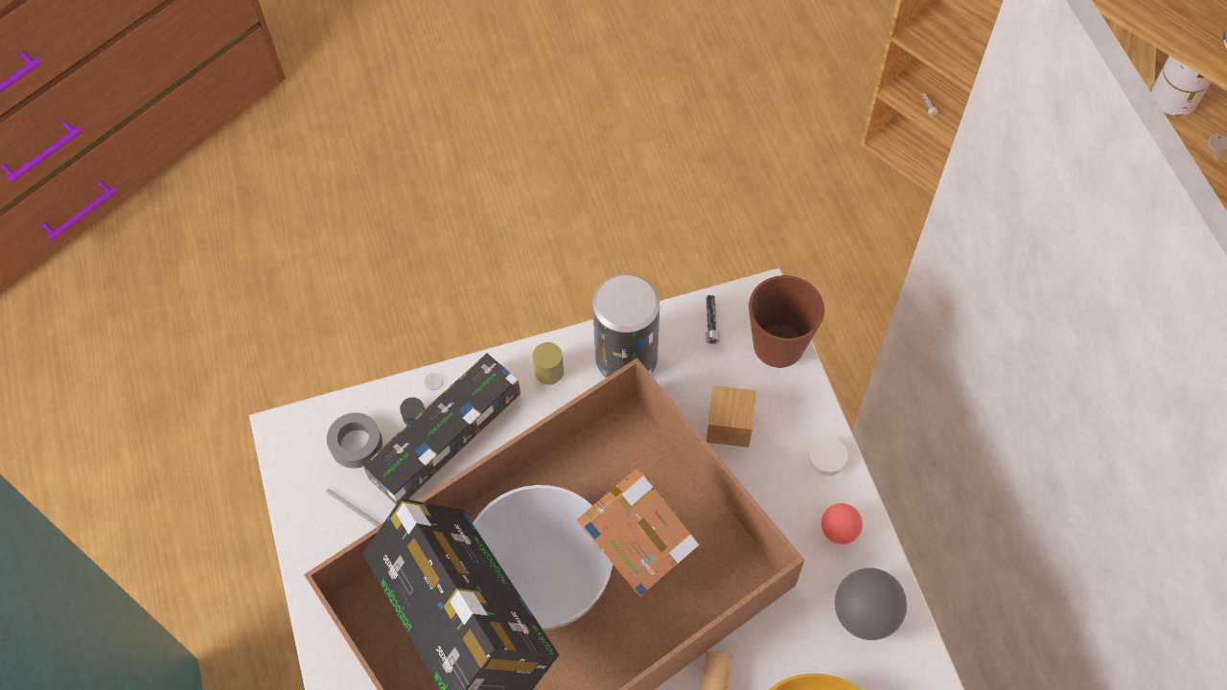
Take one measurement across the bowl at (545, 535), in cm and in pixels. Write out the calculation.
Real size ~ 13.3 cm
Edge pixels: (515, 489), (592, 606)
Apparent size = sqrt((592 - 515)**2 + (606 - 489)**2) = 140 px
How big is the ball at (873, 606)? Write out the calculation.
Real size ~ 6.6 cm
Edge pixels: (845, 578), (897, 630)
Apparent size = sqrt((897 - 845)**2 + (630 - 578)**2) = 74 px
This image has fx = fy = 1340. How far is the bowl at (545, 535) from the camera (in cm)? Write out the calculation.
Depth = focal length * real size / apparent size = 1340 * 13.3 / 140 = 127.3 cm
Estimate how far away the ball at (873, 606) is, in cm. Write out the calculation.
Depth = focal length * real size / apparent size = 1340 * 6.6 / 74 = 119.5 cm
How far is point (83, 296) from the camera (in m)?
2.281
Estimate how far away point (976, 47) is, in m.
2.144
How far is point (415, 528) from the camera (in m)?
1.183
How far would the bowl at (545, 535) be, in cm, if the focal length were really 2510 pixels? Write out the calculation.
Depth = focal length * real size / apparent size = 2510 * 13.3 / 140 = 238.4 cm
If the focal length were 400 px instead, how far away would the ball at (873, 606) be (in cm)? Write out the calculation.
Depth = focal length * real size / apparent size = 400 * 6.6 / 74 = 35.7 cm
